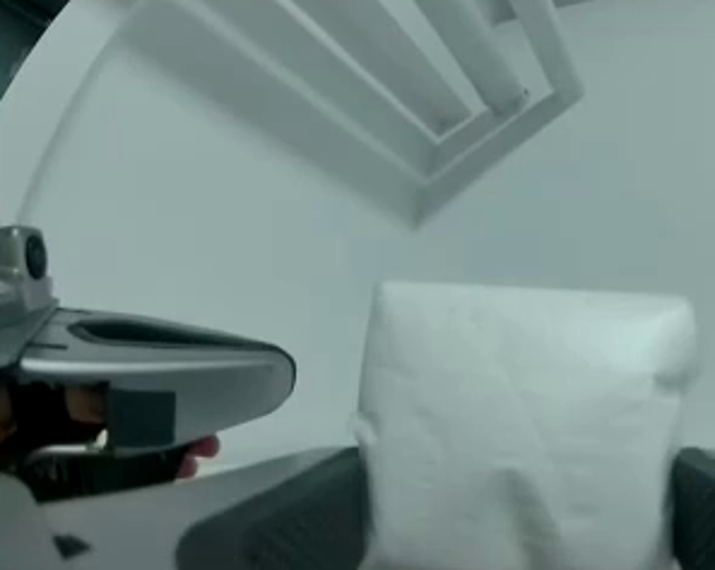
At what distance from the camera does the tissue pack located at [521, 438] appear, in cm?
Roughly 6.8 cm
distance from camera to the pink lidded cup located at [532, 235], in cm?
No pink lidded cup visible
